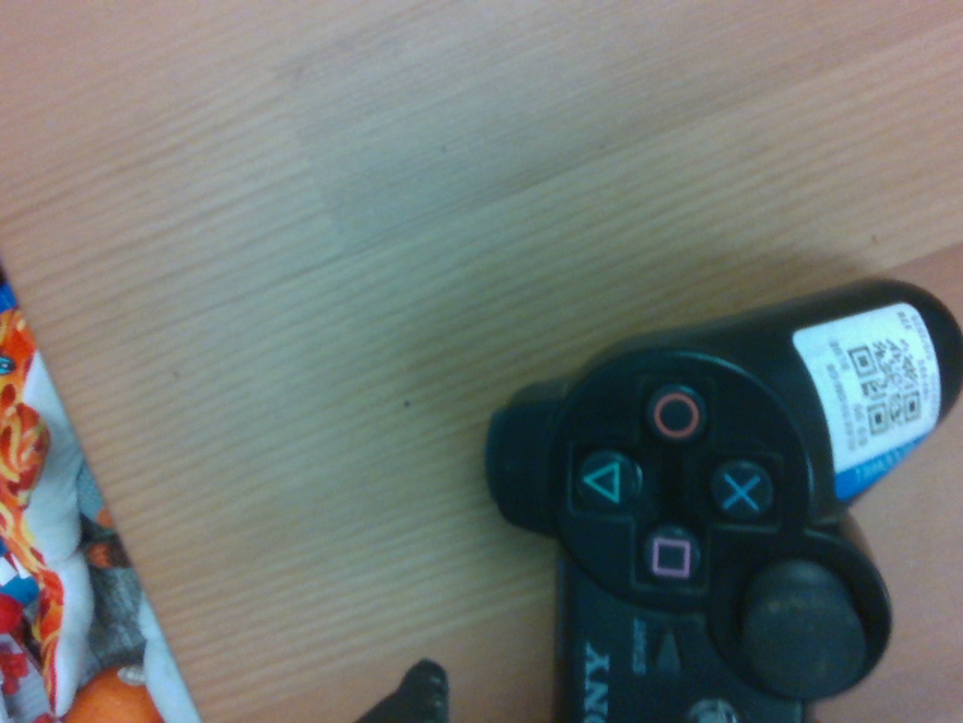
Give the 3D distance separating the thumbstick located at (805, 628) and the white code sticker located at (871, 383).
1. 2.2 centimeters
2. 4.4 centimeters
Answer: 2. 4.4 centimeters
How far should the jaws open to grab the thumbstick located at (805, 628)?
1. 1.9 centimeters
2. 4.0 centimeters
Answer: 1. 1.9 centimeters
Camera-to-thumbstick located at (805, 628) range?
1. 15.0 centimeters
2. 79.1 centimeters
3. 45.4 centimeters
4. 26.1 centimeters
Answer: 1. 15.0 centimeters
